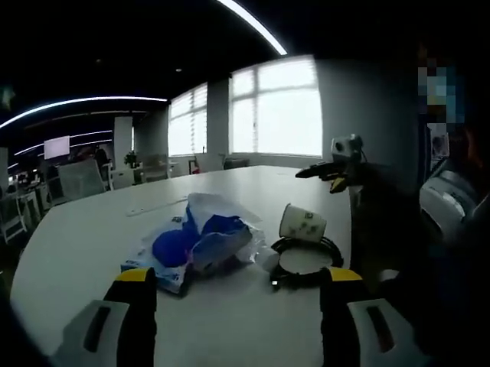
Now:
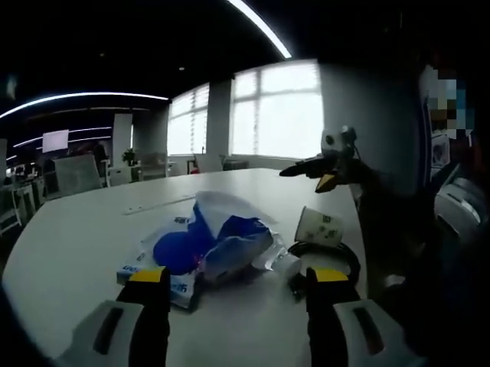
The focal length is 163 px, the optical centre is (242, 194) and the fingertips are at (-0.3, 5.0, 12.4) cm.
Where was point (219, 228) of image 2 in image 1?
[202, 226]
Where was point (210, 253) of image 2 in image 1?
[195, 247]
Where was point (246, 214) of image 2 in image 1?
[228, 213]
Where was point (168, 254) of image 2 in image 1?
[165, 249]
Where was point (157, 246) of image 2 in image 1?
[155, 243]
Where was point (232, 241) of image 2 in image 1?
[213, 237]
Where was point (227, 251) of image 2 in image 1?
[209, 245]
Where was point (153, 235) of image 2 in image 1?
[152, 234]
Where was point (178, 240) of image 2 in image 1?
[174, 237]
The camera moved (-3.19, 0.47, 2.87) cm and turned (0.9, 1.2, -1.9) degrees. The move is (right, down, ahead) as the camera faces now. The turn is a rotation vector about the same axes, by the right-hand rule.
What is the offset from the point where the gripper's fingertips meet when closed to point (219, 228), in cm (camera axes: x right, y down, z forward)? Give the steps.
In image 1: (202, 226)
Lens distortion: small
Without the rotation = (202, 226) rotated by (-0.9, -1.2, 1.9) degrees = (197, 227)
Shift in x = 197 - 219 = -22 px
Pixels from centre = 197 - 242 = -45 px
Depth = (focal length × move right - pixels from centre × move ahead) / shift = (163 × (-3.19) - (-45) × 2.87) / (-22) = (-519.97 - (-129.15)) / (-22) = -390.82 / (-22) = 17.8 cm
Right of the camera = (x - centre x) × depth / focal length = (219 - 242) × 17.8 / 163 = -2.5 cm
Down from the camera = (y - centre y) × depth / focal length = (228 - 194) × 17.8 / 163 = 3.7 cm
From the fingertips = (right, down, depth) - fingertips = (-2.5, 3.7, 17.8) - (-0.3, 5.0, 12.4) = (-2.2, -1.3, 5.4) cm
Between the fingers? no
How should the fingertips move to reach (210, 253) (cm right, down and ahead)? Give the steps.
In image 1: (195, 247)
Lens distortion: small
Without the rotation = (195, 247) rotated by (-0.9, -1.2, 1.9) degrees = (189, 249)
Shift in x = 189 - 210 = -21 px
Pixels from centre = 189 - 242 = -53 px
Depth = (focal length × move right - pixels from centre × move ahead) / shift = (163 × (-3.19) - (-53) × 2.87) / (-21) = (-519.97 - (-152.11)) / (-21) = -367.86 / (-21) = 17.5 cm
Right of the camera ≈ -3.7 cm
Down from the camera ≈ 6.7 cm
From the fingertips = (right, down, depth) - fingertips = (-3.7, 6.7, 17.5) - (-0.3, 5.0, 12.4) = (-3.4, 1.7, 5.1) cm
Between the fingers? no
